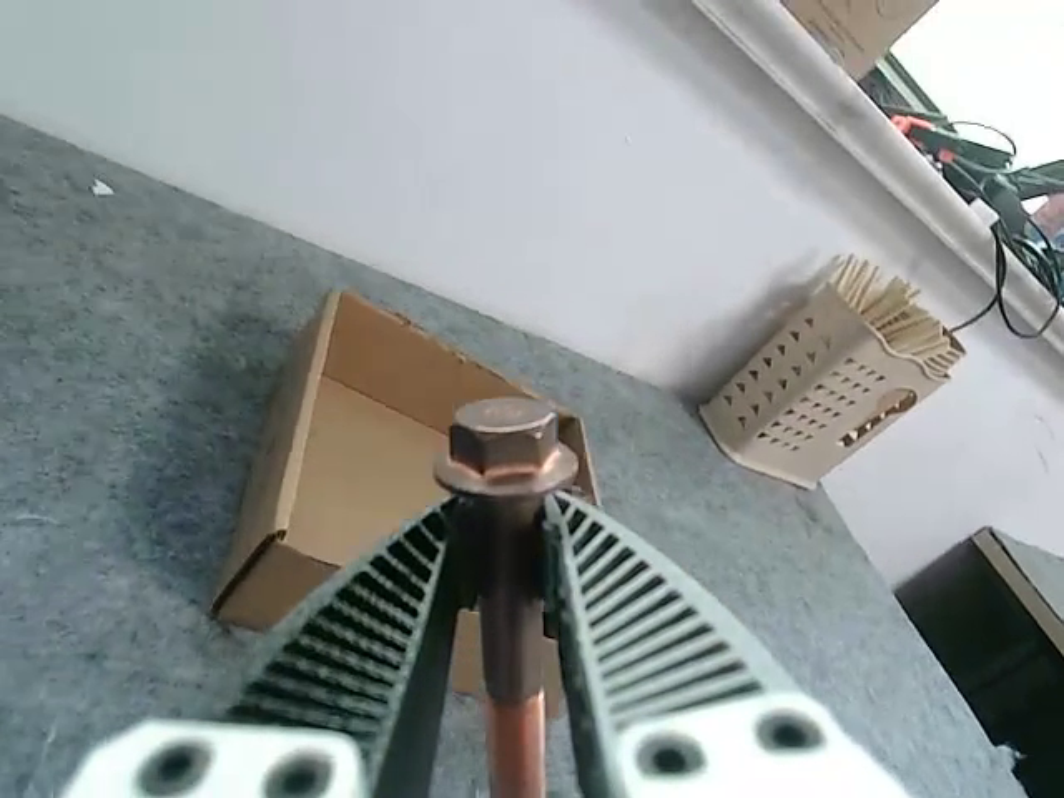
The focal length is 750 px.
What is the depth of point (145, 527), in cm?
26.6
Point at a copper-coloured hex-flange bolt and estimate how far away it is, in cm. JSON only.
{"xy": [504, 461], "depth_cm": 11.2}
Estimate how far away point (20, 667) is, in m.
0.211
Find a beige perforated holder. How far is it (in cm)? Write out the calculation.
Pixel: (825, 386)
Edges: (749, 467), (880, 337)
Span in pixels = √((880 − 749)² + (467 − 337)²) = 185 px
Physical span ≈ 15.6 cm
Distance = focal length × physical span / span in pixels = 750 × 15.6 / 185 = 63.2 cm
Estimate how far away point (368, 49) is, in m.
0.395
